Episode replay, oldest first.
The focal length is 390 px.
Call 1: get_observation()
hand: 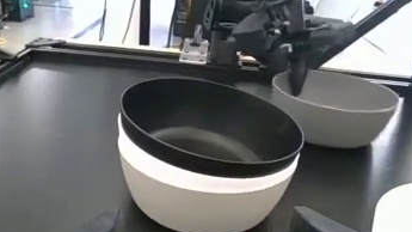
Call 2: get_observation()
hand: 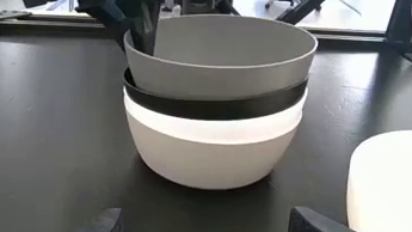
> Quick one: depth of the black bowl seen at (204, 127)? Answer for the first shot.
42.5 centimetres
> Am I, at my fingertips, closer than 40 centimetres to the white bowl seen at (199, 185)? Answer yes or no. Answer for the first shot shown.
Yes
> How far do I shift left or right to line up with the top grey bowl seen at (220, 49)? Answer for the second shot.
Right 3.8 centimetres
